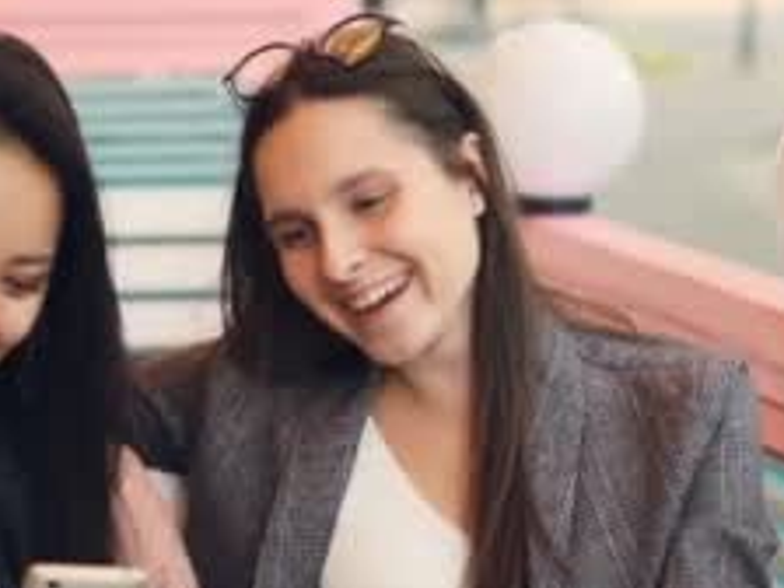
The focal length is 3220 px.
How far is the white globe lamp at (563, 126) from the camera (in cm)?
385.5
